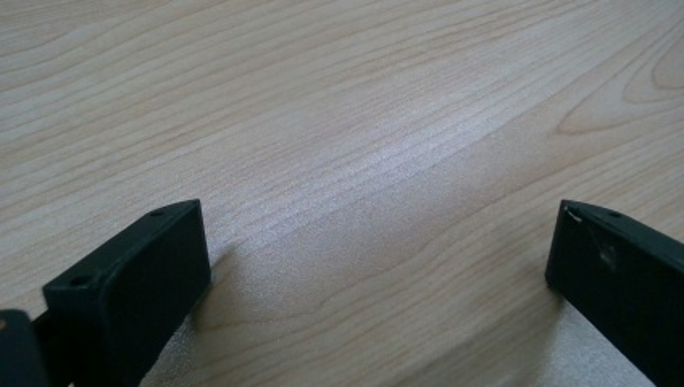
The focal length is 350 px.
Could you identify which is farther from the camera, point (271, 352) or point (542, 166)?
point (542, 166)

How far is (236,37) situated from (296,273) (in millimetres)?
101

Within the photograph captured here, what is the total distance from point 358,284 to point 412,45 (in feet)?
0.32

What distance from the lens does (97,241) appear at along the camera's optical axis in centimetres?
11.1

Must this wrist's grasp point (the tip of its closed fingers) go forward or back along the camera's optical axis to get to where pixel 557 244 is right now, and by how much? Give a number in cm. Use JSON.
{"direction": "back", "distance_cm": 2.7}

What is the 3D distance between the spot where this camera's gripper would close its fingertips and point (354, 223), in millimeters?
7

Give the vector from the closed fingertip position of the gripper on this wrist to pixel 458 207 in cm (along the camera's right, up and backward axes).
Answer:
(3.0, 0.3, -0.5)

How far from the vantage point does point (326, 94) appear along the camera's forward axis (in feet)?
0.44

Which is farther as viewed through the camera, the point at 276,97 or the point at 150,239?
the point at 276,97

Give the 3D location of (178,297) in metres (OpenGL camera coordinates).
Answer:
(-0.036, -0.023, -0.077)

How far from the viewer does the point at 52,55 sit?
14.0 cm

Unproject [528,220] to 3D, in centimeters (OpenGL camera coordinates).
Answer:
(6.3, -0.9, -11.7)

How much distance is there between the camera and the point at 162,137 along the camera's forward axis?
12.6cm

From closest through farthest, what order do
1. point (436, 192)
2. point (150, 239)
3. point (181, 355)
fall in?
1. point (150, 239)
2. point (181, 355)
3. point (436, 192)

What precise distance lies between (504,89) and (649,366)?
0.335 feet

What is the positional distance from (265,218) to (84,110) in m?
0.08

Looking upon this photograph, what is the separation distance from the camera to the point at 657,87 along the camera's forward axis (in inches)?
5.48

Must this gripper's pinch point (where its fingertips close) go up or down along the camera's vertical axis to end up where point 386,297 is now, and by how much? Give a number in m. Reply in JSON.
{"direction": "down", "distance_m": 0.024}

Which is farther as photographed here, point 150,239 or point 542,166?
point 542,166

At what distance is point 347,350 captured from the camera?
4.01 inches

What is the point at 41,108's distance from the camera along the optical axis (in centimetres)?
12.9

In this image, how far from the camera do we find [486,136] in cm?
12.9

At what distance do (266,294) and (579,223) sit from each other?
0.280 ft

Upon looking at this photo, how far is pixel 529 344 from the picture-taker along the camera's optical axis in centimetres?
10.3

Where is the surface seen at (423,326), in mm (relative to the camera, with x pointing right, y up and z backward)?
(24, -40, -105)

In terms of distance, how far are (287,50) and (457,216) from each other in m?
0.09

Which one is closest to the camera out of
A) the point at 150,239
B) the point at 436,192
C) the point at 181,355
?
the point at 150,239
